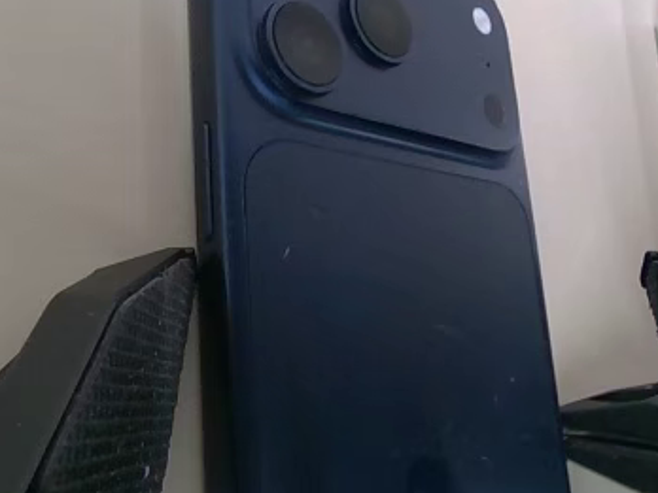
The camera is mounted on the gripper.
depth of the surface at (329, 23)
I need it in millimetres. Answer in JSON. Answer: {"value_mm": 120}
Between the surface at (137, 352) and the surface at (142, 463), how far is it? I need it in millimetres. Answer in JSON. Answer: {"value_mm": 12}
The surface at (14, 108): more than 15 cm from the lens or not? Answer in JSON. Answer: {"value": false}
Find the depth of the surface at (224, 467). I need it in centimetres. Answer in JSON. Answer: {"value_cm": 9.6}
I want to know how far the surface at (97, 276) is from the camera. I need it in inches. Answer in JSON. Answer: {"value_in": 3.3}
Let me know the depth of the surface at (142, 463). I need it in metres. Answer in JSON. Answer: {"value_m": 0.080}
